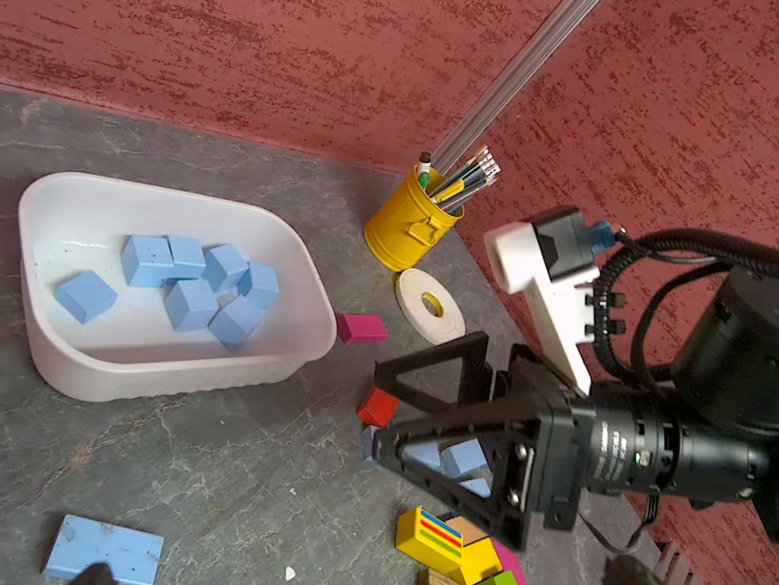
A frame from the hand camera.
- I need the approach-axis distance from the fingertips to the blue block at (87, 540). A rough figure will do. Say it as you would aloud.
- fourteen centimetres
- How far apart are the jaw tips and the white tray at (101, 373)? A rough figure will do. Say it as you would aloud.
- twenty-six centimetres
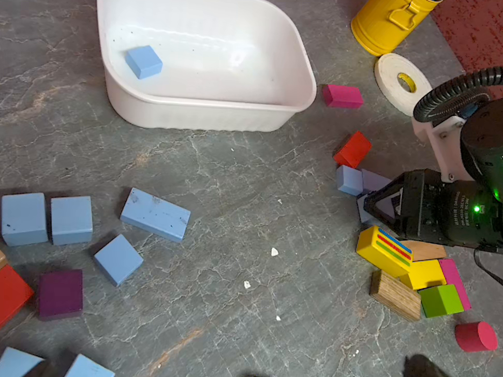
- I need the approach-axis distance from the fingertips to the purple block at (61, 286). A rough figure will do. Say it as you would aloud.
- fourteen centimetres
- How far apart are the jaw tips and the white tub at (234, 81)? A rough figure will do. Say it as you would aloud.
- forty centimetres
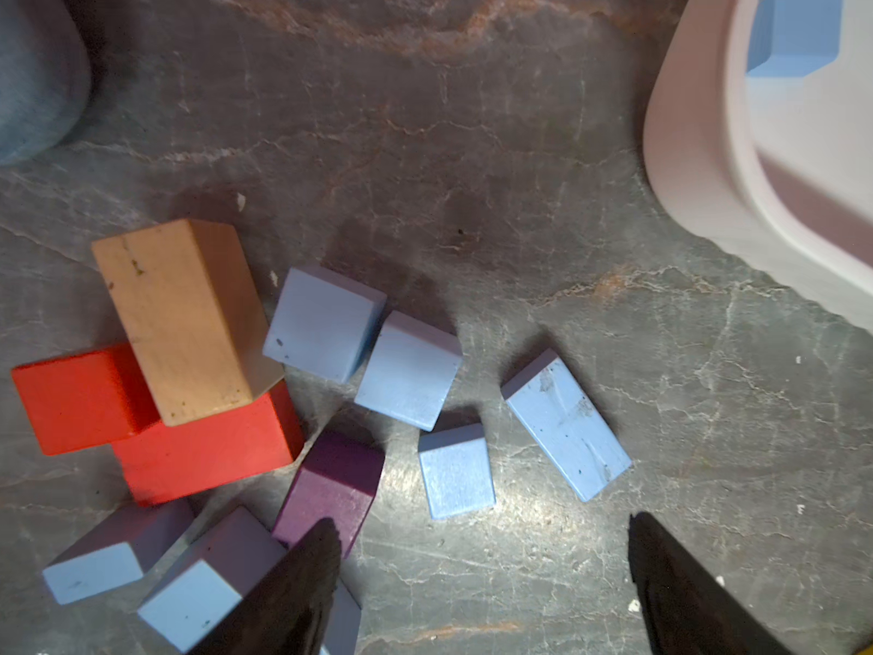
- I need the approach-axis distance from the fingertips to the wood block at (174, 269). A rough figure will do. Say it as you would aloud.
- five centimetres
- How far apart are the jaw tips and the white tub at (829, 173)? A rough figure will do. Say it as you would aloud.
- twenty-one centimetres
